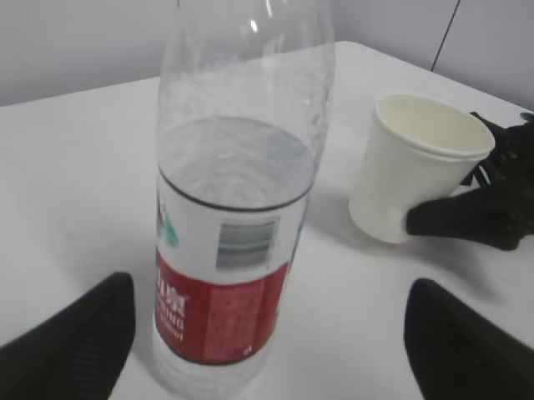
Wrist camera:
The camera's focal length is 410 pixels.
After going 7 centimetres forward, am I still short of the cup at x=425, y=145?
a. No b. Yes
b
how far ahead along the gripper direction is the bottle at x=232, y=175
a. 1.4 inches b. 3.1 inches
a
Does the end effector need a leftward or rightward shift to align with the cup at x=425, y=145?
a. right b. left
a
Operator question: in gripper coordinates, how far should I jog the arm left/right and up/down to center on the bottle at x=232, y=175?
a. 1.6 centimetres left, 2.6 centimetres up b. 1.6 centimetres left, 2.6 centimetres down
a
